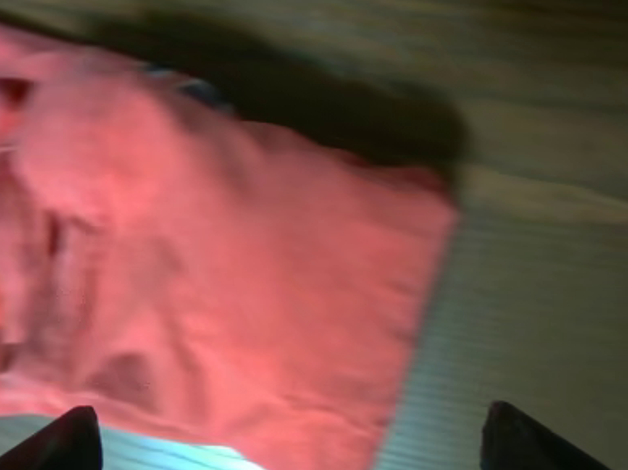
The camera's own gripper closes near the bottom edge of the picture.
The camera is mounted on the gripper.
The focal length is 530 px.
In the gripper's forward direction, the gap from the tips to the red cloth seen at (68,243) measures 5 inches.
With respect to the gripper tips, the lateral displacement of the red cloth is 4 inches to the left.
